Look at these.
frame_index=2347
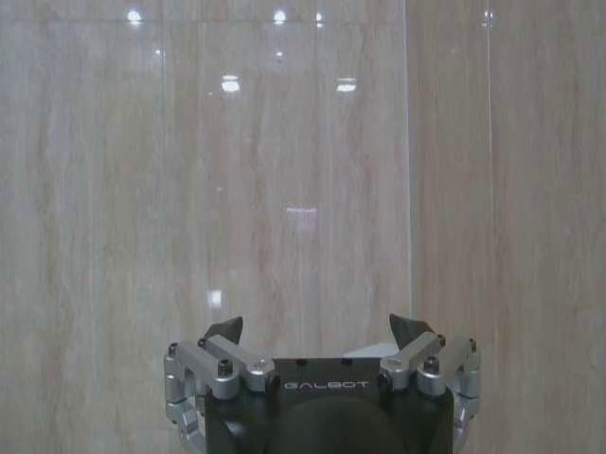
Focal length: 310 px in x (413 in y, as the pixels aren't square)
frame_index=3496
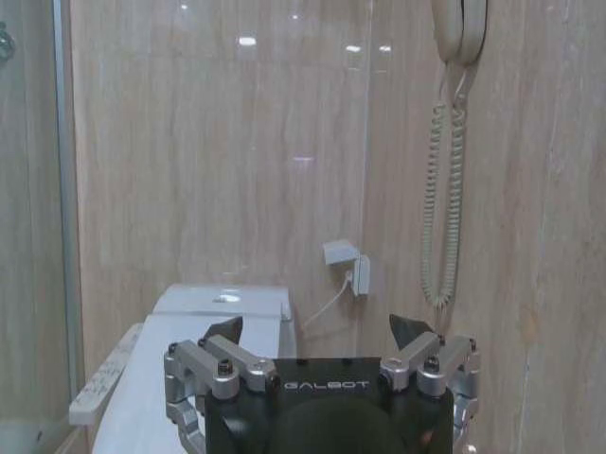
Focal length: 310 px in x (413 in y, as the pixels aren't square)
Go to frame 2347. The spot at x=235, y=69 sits 24in from the camera.
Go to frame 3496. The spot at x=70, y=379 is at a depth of 46in.
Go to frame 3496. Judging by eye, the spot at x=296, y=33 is 45in from the camera.
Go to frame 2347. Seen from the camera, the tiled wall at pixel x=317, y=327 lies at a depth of 24in.
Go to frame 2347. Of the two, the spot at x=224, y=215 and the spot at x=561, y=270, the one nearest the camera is the spot at x=561, y=270.
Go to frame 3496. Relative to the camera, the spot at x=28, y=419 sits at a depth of 41in.
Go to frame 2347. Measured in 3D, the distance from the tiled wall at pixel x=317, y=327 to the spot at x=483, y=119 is 16in.
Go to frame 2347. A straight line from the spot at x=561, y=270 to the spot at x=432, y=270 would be 10in long.
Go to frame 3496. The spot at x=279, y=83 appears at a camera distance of 45in.
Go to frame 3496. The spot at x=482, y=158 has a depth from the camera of 19in.
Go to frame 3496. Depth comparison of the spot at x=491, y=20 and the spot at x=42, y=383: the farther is the spot at x=42, y=383.
